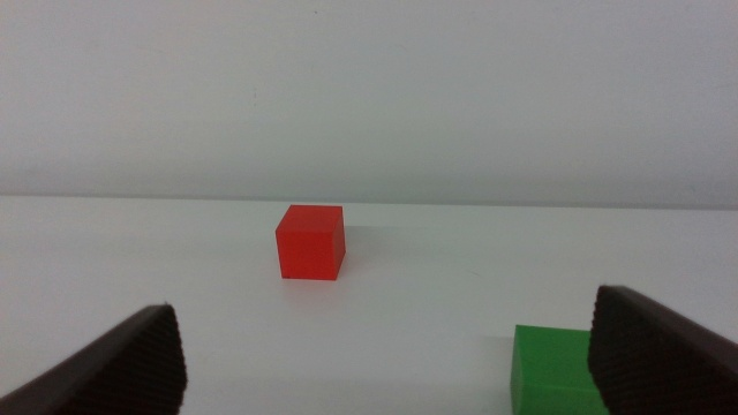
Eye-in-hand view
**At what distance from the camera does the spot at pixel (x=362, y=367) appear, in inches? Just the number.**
14.2

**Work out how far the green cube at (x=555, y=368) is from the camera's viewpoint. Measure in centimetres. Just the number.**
28.2

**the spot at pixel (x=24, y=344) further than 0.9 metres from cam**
No.

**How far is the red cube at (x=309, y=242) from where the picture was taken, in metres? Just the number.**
0.441

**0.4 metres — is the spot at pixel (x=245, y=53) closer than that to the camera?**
No.

